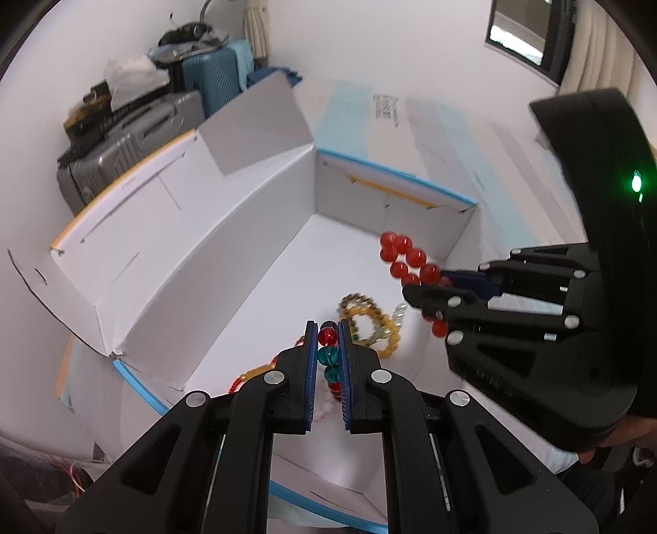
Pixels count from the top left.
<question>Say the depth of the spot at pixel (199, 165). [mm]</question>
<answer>About 400 millimetres</answer>
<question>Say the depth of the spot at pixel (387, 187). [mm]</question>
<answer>About 312 millimetres</answer>
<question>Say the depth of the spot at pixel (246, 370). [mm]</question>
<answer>About 251 millimetres</answer>
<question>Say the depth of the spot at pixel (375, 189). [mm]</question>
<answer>About 323 millimetres</answer>
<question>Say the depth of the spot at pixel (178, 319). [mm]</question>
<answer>About 200 millimetres</answer>
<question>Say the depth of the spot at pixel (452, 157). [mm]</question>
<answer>About 640 millimetres</answer>
